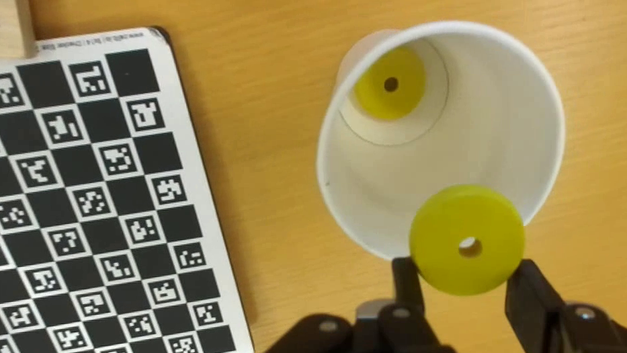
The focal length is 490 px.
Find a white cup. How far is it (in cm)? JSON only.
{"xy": [501, 134], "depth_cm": 21.2}
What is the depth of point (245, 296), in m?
0.31
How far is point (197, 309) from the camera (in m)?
0.29
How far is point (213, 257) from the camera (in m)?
0.28
